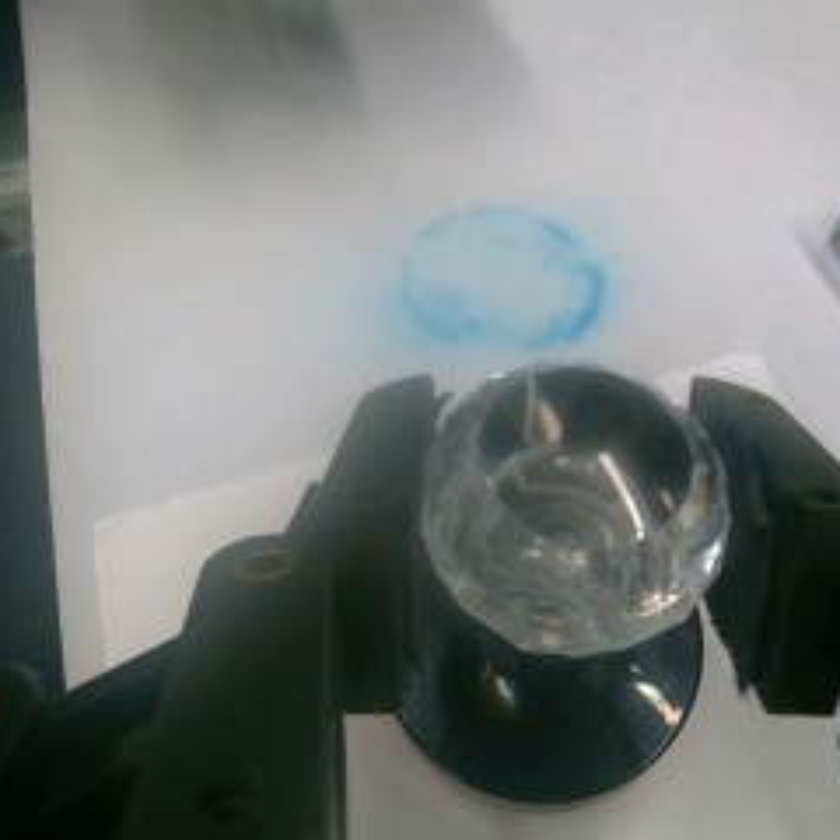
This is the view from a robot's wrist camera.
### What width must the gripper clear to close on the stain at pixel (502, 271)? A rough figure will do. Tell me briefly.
The stain at pixel (502, 271) is approximately 2in in width.

